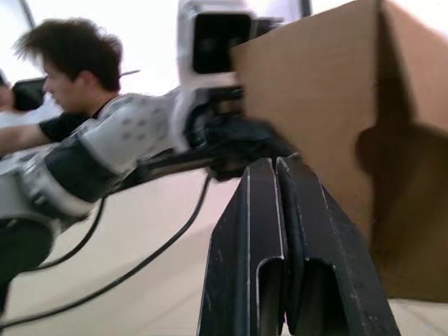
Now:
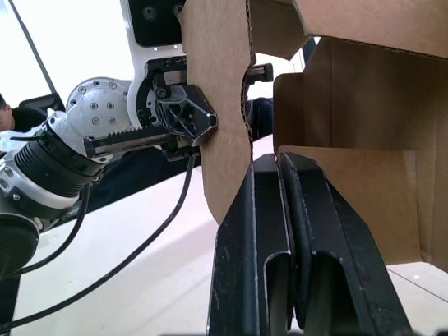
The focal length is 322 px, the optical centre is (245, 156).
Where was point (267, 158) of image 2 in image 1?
on the gripper
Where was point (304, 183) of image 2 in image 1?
on the gripper
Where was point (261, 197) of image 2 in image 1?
on the gripper
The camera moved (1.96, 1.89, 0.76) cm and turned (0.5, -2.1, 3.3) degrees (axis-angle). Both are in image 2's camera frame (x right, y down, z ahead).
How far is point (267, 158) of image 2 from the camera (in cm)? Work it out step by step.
In image 1: it moves with the camera, so can't triangulate
Estimated depth ≈ 8.9 cm
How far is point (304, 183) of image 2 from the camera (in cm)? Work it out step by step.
In image 1: it moves with the camera, so can't triangulate
Estimated depth ≈ 7.2 cm
